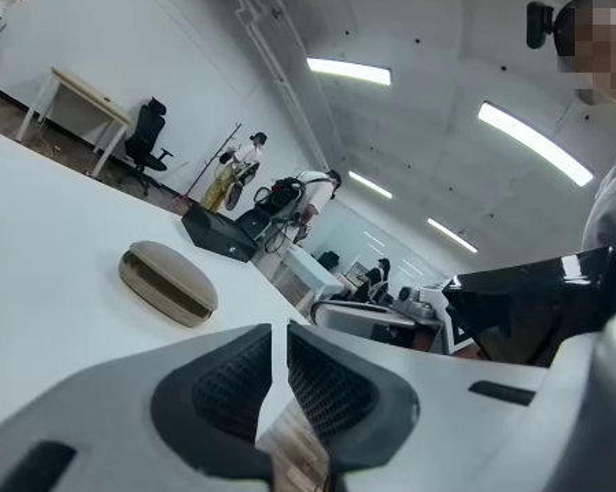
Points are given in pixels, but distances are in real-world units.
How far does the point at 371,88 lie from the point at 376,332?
4100 mm

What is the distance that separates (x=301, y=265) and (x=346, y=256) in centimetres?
395.8

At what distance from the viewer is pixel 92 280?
0.616 feet

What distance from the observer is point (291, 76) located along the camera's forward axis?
3140 millimetres

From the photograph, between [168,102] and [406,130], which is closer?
[168,102]

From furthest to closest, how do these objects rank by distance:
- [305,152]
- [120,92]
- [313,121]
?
[305,152] > [313,121] > [120,92]

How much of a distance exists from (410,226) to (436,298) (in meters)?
5.883

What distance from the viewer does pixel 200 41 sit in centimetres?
193.6

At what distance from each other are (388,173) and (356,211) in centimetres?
137.9

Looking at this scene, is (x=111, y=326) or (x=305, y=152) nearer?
(x=111, y=326)

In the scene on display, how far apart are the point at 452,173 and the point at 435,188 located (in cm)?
82.4

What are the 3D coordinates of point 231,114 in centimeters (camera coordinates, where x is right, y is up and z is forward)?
(-134.1, 235.9, 310.4)

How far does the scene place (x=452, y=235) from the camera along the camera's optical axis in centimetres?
393.3

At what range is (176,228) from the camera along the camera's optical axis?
1.674 ft

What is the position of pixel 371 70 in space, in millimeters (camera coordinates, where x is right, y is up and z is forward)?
(767, 1939, 1834)

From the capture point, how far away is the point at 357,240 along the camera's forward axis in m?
5.607

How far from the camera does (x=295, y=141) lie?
472.3cm

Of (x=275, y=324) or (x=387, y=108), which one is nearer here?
(x=275, y=324)

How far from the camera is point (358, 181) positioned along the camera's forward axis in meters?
5.837

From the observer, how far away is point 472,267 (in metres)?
4.960

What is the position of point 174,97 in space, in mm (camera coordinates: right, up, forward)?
(-1948, 2199, 2243)

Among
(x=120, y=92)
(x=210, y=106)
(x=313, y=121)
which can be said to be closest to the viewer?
(x=120, y=92)

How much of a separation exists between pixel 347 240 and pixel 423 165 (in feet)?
8.716
